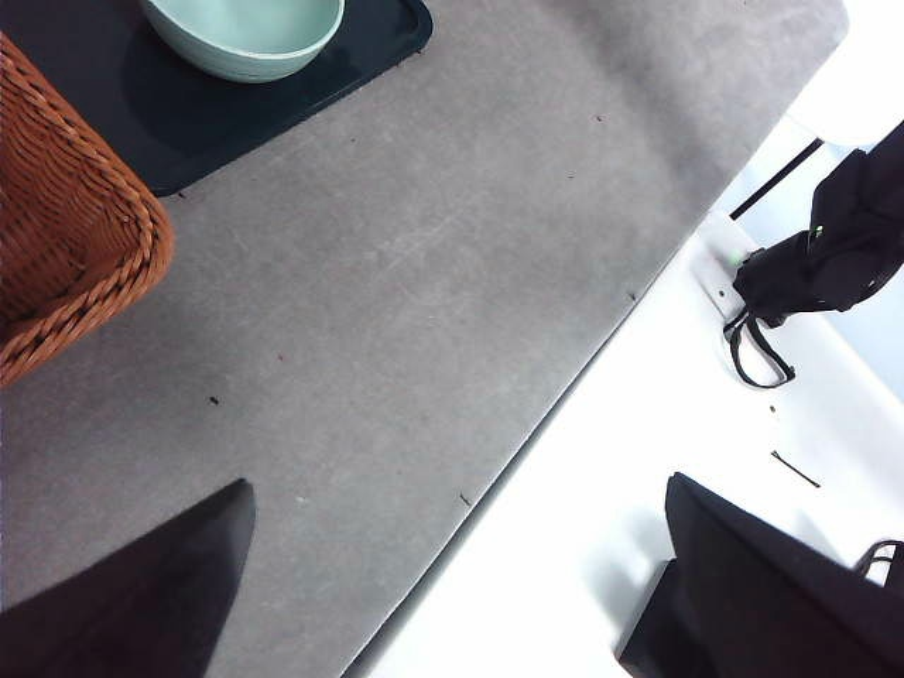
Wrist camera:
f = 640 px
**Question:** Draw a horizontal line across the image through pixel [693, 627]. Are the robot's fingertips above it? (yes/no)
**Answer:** yes

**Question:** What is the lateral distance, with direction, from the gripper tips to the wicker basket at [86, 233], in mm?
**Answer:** left by 187 mm

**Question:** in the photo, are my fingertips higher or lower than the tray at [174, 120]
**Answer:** lower

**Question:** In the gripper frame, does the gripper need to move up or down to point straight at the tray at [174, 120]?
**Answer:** up

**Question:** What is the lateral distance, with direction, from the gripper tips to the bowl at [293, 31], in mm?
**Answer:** left by 108 mm

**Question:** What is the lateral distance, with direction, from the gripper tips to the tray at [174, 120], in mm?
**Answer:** left by 171 mm

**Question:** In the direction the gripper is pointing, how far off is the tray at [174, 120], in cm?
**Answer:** approximately 29.7 cm

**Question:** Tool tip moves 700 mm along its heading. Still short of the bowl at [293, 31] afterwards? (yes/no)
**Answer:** no

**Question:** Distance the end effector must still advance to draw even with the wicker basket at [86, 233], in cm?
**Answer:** approximately 21.3 cm

